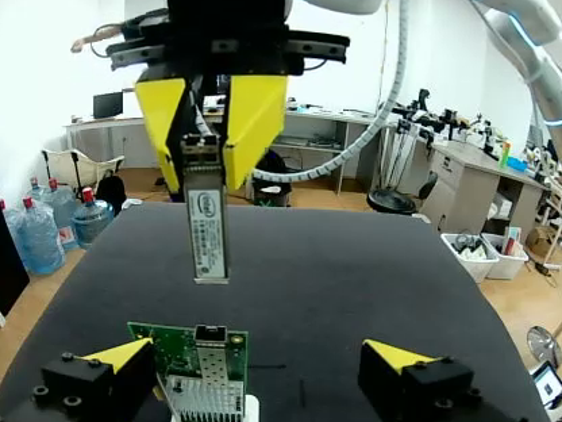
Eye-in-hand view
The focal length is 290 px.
If you measured from the camera, would the silver optical module at (206, 219) or the metal network port at (214, 340) be closer? Answer: the silver optical module
Depth ordering question: the green circuit board at (203, 376) in front of the surface at (407, 135) relative to the camera? Answer: yep
How much distance separates the camera from the surface at (191, 378)? (Unit: m) Answer: roughly 0.146 m
The surface at (77, 58) is how far from the camera? (Unit: m) Answer: roughly 1.933 m
How far into the scene is the surface at (153, 282), counting from the camera? (Unit: m) Answer: roughly 0.366 m
Can you tell how far the surface at (146, 23) is from the camera? (Unit: m) Answer: roughly 0.124 m
